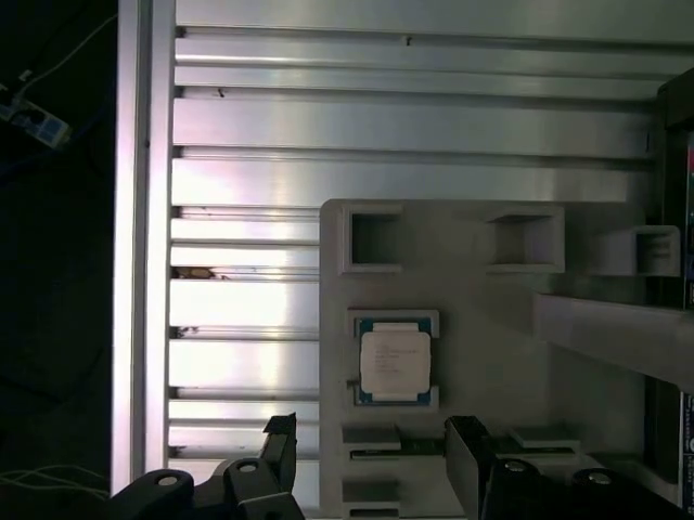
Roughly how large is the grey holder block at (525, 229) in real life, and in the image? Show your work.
Physical span ≈ 3.8 cm
Opposite edges: (525, 206), (525, 272)
Span in pixels = 272 − 206 = 66 px
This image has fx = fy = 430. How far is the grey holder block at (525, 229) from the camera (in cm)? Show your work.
Depth = focal length × physical span / span in pixels = 430 × 3.8 / 66 = 24.8 cm
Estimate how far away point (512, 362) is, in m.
0.282
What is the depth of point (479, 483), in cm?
10.5
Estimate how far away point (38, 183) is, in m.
1.075
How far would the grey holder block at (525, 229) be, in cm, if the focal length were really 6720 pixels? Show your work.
Depth = focal length × physical span / span in pixels = 6720 × 3.8 / 66 = 386.9 cm
